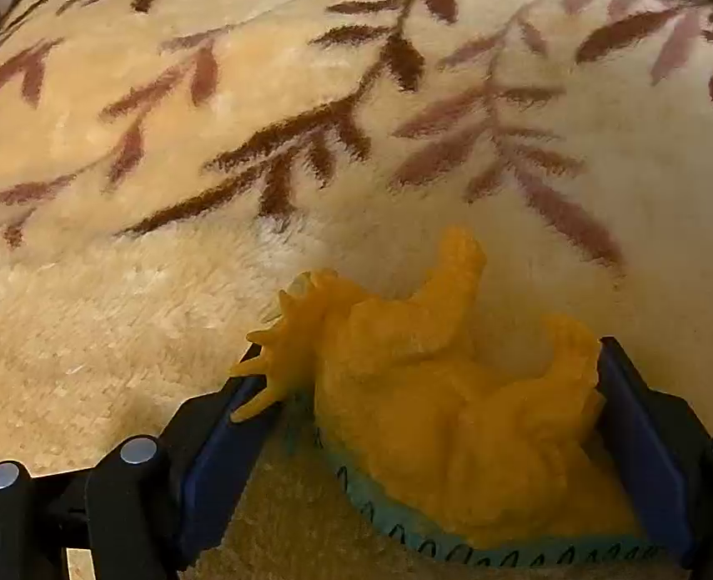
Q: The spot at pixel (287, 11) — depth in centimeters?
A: about 26.1 cm
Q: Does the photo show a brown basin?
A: no
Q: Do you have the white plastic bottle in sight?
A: no
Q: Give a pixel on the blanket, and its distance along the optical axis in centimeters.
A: (184, 114), 22.0 cm
